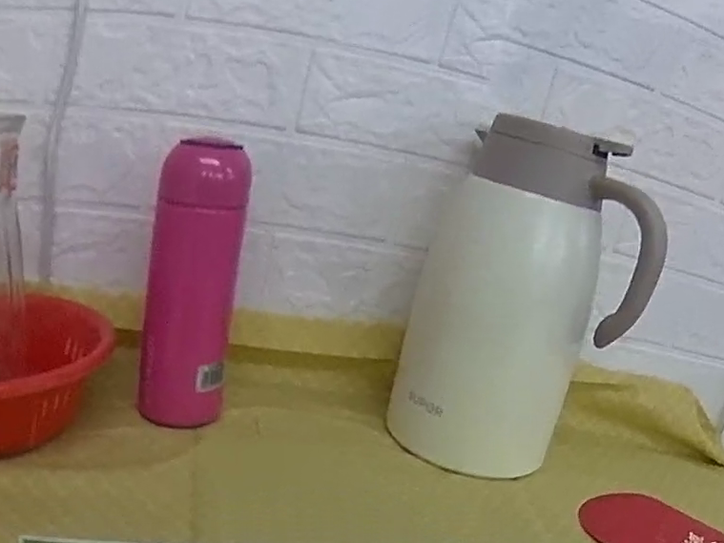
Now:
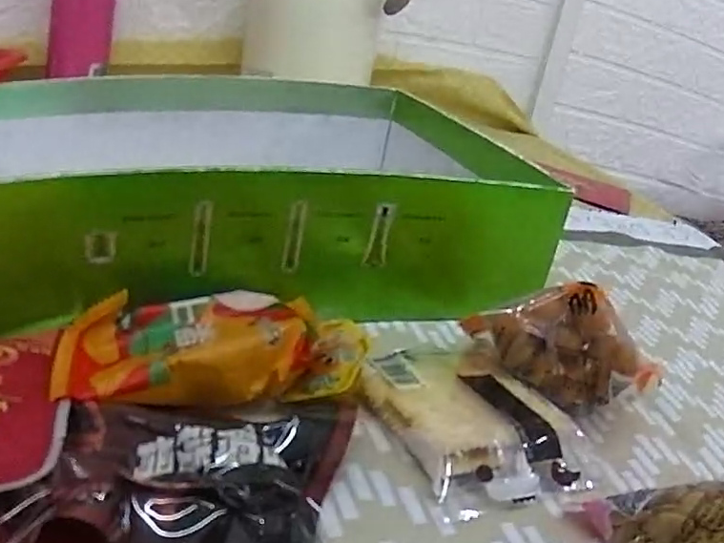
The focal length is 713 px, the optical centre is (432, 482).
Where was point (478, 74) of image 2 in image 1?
[671, 383]
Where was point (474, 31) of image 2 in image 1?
[674, 329]
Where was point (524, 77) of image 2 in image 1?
[722, 384]
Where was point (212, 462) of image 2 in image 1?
out of view
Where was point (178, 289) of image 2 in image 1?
out of view
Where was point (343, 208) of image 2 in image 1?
out of view
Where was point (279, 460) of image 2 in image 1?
out of view
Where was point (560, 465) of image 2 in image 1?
out of view
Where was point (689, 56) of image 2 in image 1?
out of view
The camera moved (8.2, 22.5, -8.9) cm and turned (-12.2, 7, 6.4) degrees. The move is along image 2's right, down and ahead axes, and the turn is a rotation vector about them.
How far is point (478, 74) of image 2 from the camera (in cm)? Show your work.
Match in image 1: (671, 383)
Lens distortion: too large to triangulate
Depth ~ 75.7 cm
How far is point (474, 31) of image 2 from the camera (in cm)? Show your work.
Match in image 1: (674, 329)
Lens distortion: too large to triangulate
Depth ~ 72.2 cm
